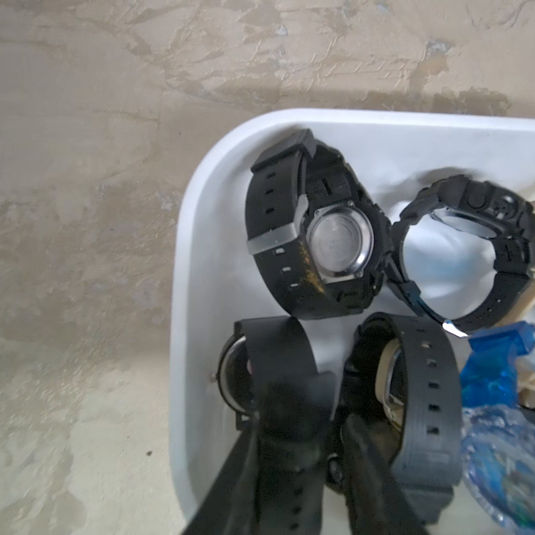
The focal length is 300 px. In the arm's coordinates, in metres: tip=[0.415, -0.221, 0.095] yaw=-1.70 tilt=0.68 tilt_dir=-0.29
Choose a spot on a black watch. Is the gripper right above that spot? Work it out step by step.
Black watch: at (463, 201)
Spot straight below the gripper: (288, 383)
Offset right in the picture ≈ 0.081 m
Offset up in the picture ≈ 0.084 m
Picture right, in the arm's axes = (cos(yaw), sin(yaw)) = (cos(-1.70), sin(-1.70)) = (-0.129, -0.992)
Picture up, in the arm's axes = (-sin(yaw), cos(yaw)) = (0.992, -0.129)
Move = offset right × picture right + offset up × picture up = 0.081 × (-0.129, -0.992) + 0.084 × (0.992, -0.129) = (0.073, -0.091) m
Target = tip + move = (0.415, -0.221) + (0.073, -0.091) = (0.488, -0.312) m
Distance to move = √(0.073² + (-0.091)²) = 0.117 m
Lined up (within 0.02 m)? 0.117 ≥ 0.02, so no
